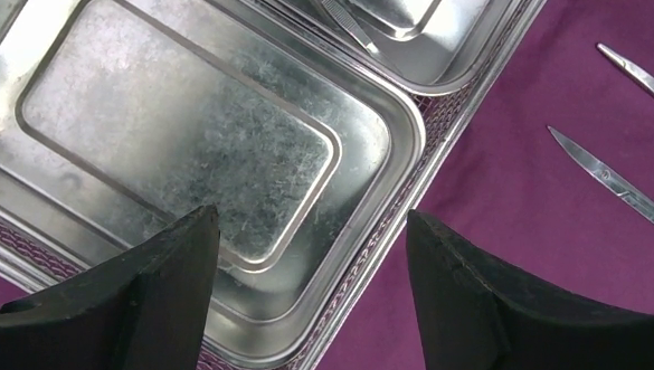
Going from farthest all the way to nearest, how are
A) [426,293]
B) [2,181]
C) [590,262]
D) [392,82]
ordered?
[590,262] > [2,181] > [392,82] > [426,293]

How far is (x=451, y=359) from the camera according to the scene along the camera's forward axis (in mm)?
101

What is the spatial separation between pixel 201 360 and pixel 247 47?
6.71 inches

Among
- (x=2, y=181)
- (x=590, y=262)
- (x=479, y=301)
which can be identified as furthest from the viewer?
(x=590, y=262)

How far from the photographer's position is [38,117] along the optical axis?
0.894 feet

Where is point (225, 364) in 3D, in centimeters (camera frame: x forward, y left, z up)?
(24.2, 5.0, -8.9)

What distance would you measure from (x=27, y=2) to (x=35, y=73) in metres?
0.040

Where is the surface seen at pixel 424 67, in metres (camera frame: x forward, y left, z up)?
(0.285, -0.058, 0.070)

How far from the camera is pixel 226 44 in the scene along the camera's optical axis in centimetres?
27.6

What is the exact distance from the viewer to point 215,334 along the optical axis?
0.263 metres

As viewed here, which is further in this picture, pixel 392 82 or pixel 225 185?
pixel 225 185

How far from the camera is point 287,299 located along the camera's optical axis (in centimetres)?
28.9

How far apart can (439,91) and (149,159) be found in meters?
0.167

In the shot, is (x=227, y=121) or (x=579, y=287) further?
(x=579, y=287)

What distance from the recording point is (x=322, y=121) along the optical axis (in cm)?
28.3

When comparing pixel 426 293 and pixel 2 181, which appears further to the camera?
pixel 2 181

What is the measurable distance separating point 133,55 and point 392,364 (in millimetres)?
239

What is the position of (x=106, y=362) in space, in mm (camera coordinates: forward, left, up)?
(72, 32, -26)

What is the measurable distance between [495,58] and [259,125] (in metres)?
0.133

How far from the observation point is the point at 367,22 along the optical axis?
281 millimetres

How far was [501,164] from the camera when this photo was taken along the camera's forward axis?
0.961 ft

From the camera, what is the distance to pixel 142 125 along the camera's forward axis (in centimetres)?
27.6

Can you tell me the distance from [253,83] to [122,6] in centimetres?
8.8
